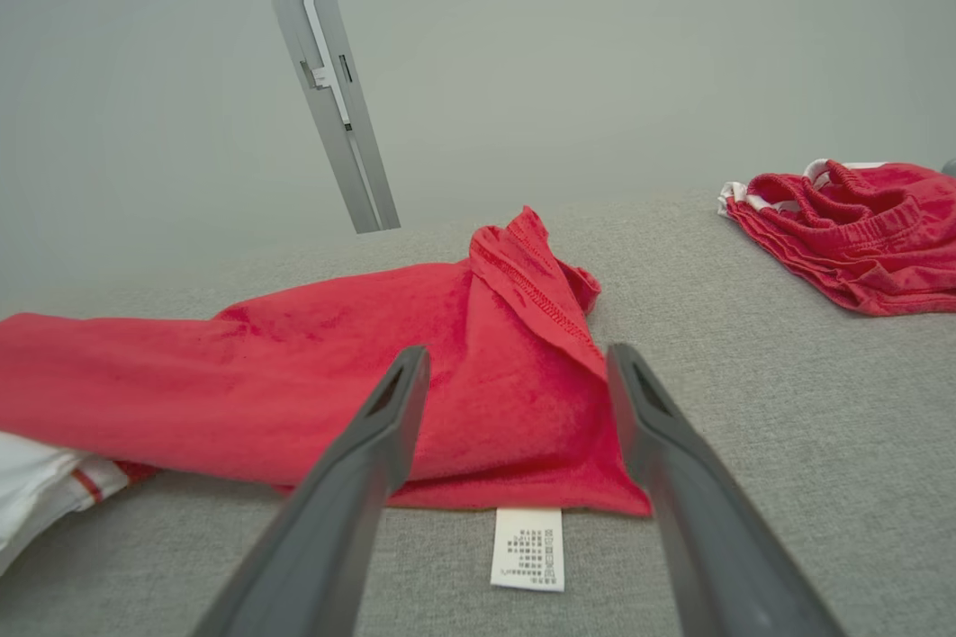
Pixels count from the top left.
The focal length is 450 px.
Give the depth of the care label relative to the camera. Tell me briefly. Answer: About 0.168 metres from the camera.
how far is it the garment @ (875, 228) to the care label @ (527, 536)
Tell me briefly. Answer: About 0.259 metres apart.
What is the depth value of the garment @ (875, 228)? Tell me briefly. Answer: Somewhere near 0.248 metres.
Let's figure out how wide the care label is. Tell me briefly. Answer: roughly 0.025 metres
